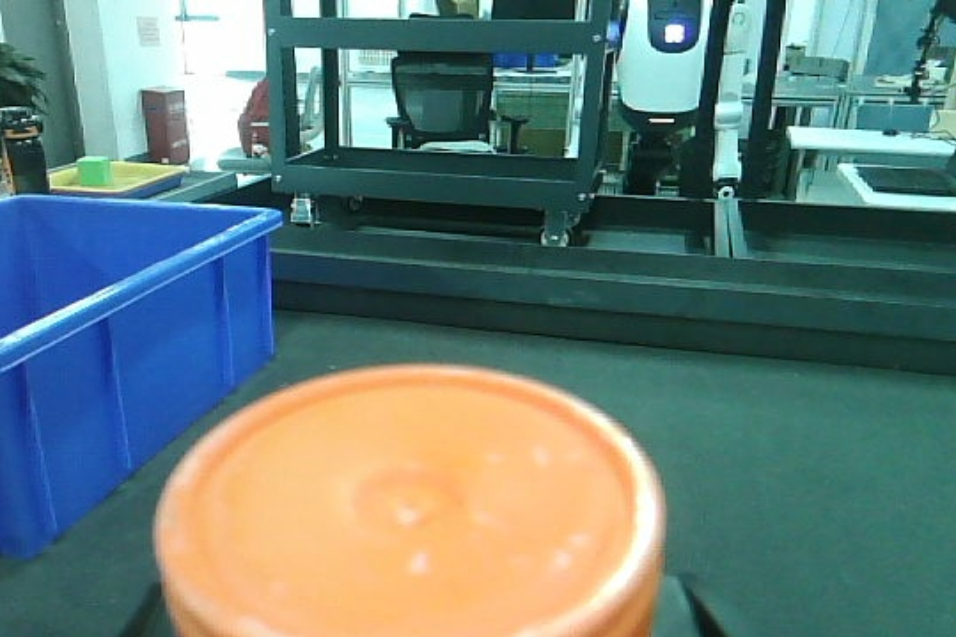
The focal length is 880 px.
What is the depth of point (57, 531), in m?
0.678
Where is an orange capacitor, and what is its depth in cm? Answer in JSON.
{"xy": [408, 584], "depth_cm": 8.0}
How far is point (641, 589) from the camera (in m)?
0.080
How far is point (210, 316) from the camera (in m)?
0.865
